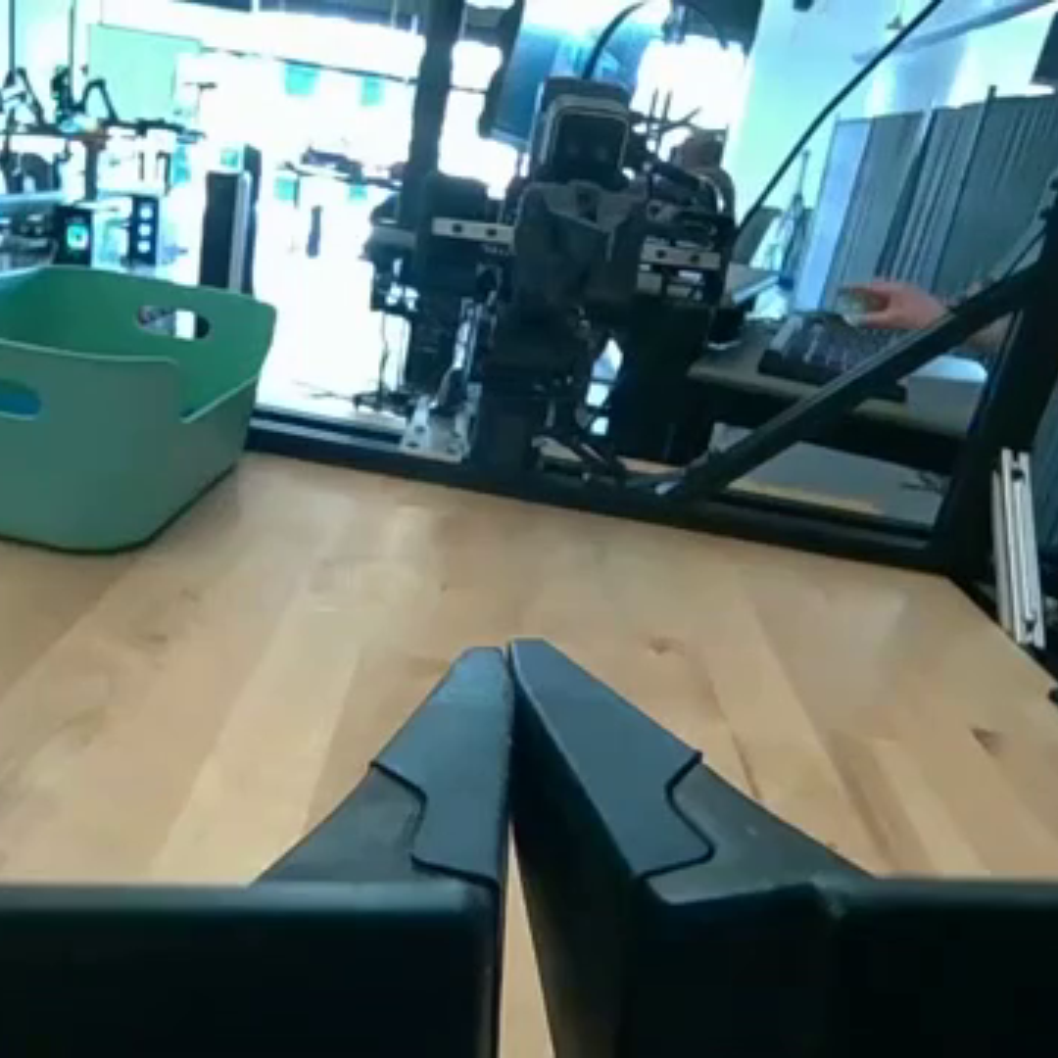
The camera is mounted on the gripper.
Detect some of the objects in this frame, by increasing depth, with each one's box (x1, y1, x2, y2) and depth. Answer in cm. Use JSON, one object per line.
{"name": "black desk", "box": [688, 323, 967, 473], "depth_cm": 105.5}
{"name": "black keyboard", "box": [758, 312, 905, 403], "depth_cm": 120.2}

